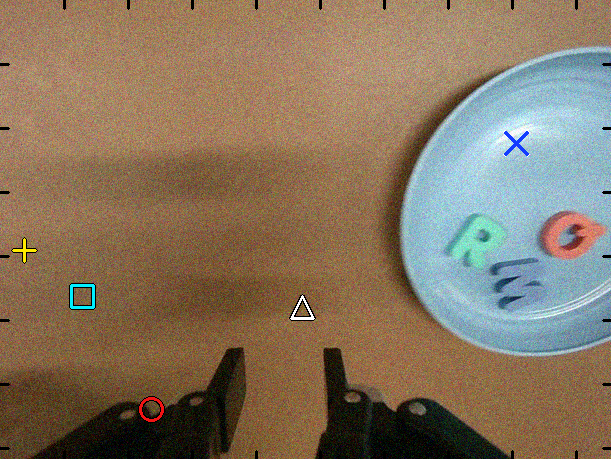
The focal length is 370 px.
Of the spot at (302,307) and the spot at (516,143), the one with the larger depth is the spot at (302,307).
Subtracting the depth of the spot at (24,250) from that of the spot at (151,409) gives 41 mm.
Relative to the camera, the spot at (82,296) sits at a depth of 279 mm.
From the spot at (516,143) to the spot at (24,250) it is 352 mm.
